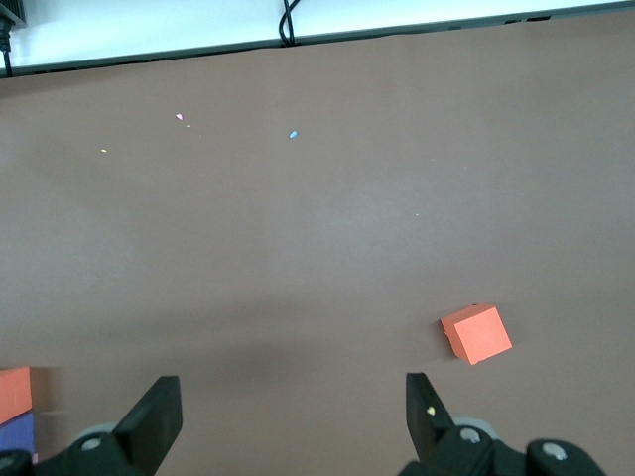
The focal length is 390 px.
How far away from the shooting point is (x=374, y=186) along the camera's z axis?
579 millimetres

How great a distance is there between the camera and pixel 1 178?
57.7 centimetres

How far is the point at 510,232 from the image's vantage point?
0.58 meters

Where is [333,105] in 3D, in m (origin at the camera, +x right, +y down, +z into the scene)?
(0.021, -0.204, 0.585)

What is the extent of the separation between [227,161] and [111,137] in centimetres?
18.2

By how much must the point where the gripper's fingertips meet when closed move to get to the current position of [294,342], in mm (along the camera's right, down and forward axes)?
(-27, 93, 404)

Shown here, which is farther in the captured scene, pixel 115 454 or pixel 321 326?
pixel 321 326

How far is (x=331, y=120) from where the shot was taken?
584mm

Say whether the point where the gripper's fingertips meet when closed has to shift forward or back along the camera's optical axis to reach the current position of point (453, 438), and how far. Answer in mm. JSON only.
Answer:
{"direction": "back", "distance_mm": 60}

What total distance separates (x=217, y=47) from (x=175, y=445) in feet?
1.99

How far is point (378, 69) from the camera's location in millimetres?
588

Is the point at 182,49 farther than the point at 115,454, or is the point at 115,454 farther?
the point at 182,49

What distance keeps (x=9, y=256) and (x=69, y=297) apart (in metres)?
0.11

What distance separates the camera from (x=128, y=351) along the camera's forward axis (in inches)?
22.29

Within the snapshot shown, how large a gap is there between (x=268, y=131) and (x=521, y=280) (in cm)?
44.2

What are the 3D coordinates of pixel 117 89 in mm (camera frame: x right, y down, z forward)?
(-310, -230, 584)

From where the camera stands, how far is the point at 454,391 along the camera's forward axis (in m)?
0.56

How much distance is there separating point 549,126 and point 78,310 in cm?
76.5

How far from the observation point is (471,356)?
0.51m

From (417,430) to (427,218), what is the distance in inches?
18.65

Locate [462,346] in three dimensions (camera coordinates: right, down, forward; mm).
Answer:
(192, 144, 514)

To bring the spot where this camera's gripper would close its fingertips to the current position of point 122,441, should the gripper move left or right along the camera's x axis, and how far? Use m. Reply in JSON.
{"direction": "left", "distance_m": 0.047}

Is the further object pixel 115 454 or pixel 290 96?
pixel 290 96

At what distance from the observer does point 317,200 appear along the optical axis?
0.58 meters

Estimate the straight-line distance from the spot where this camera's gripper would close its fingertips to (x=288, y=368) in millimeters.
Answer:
424
